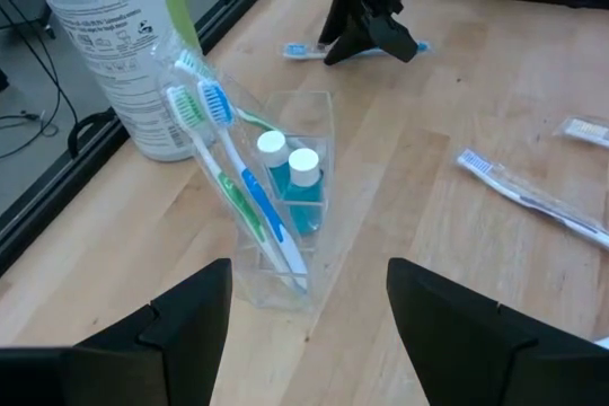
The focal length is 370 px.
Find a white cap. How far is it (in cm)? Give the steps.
Location: (305, 159)
Edges: (302, 148), (306, 186)
Span in the image = sqrt((306 - 302)^2 + (186 - 148)^2) = 38 px
Physical span ≈ 2.9 cm
Depth = focal length * physical span / span in the image = 370 * 2.9 / 38 = 28.2 cm
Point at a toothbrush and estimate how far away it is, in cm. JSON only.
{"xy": [490, 173], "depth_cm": 34.7}
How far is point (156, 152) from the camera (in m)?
0.403
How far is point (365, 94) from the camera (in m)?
0.436
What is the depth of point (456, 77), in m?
0.433
